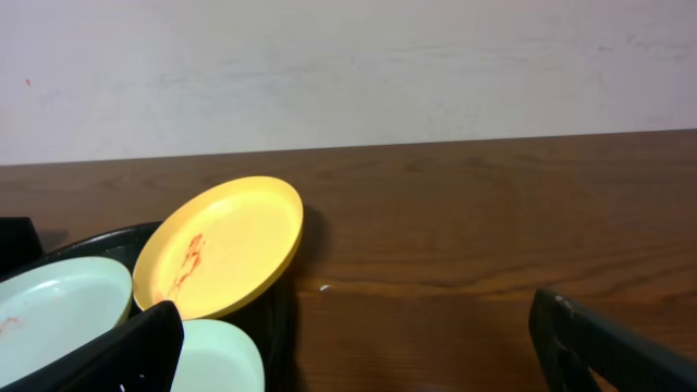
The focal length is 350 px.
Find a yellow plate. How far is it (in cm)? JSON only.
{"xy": [222, 244], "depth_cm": 37.7}
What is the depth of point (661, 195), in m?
0.404
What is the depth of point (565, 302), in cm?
8.2
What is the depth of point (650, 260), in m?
0.322
